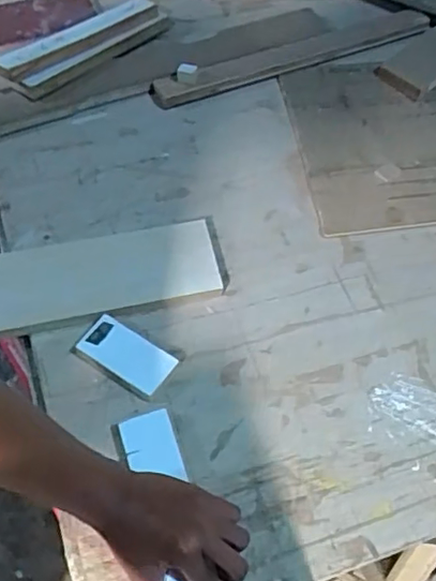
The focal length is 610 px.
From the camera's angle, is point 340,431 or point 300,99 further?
point 300,99

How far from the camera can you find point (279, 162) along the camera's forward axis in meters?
0.768

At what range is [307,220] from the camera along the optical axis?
732 mm

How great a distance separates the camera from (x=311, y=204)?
2.443 feet

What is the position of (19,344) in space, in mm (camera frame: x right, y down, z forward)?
(-206, 57, 640)

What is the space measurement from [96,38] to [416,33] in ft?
1.512

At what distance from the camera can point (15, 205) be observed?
2.368 ft

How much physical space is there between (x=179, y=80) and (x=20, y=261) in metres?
0.323

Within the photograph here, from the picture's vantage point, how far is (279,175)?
762mm

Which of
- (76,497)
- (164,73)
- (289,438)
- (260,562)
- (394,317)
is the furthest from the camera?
(164,73)

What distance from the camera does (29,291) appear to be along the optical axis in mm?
648

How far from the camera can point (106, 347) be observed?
24.33 inches

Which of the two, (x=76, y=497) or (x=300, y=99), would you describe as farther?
(x=300, y=99)

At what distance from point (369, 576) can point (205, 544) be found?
2.153 feet

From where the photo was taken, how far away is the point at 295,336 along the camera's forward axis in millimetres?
649

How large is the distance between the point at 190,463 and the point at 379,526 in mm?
185

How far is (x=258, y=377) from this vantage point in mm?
622

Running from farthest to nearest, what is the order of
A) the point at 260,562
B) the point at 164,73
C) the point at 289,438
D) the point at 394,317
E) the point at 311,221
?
the point at 164,73, the point at 311,221, the point at 394,317, the point at 289,438, the point at 260,562

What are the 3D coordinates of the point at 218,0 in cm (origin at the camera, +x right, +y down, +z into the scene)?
(0.1, -43.1, 92.8)

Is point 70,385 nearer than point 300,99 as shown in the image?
Yes

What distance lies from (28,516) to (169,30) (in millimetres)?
951

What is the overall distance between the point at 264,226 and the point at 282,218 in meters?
0.025

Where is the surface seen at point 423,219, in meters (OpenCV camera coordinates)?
(0.251, -0.086, 0.736)
